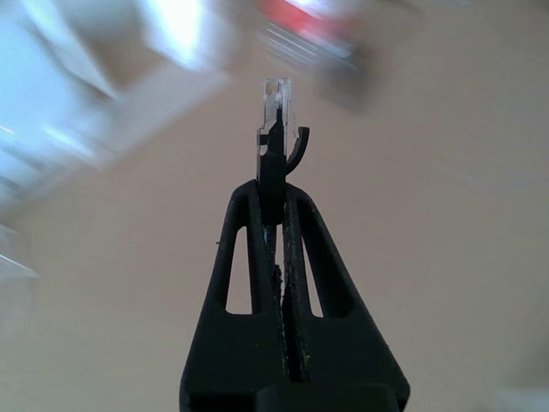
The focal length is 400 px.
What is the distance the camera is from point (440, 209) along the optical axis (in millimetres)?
415

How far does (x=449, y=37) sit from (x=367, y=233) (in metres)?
0.261

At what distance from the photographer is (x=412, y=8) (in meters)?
0.487

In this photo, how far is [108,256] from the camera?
0.368 metres

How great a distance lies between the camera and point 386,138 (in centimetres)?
43.4

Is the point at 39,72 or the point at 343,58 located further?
the point at 343,58

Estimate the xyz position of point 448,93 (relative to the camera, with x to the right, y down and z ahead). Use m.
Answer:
(0.190, -0.124, 0.458)

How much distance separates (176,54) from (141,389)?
0.348 m

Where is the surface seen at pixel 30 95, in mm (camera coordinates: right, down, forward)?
(-250, -113, 382)

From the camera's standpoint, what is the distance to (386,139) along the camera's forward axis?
43.3cm

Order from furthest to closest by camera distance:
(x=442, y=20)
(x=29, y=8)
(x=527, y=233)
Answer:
(x=442, y=20) → (x=527, y=233) → (x=29, y=8)

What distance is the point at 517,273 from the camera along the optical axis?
401 millimetres

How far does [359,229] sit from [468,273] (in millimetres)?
111

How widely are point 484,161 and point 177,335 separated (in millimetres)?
361

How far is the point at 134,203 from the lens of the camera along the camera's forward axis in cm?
38.6

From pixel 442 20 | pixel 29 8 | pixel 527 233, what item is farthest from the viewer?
pixel 442 20

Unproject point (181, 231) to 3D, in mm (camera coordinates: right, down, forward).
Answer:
(-93, 25, 383)

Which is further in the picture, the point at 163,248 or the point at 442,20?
the point at 442,20

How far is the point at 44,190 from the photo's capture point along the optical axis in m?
0.377

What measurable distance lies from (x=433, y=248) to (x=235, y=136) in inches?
8.98

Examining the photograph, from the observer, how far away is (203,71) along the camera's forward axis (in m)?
0.433

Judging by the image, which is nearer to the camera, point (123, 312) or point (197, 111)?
point (123, 312)

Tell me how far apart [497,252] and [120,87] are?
0.424 metres
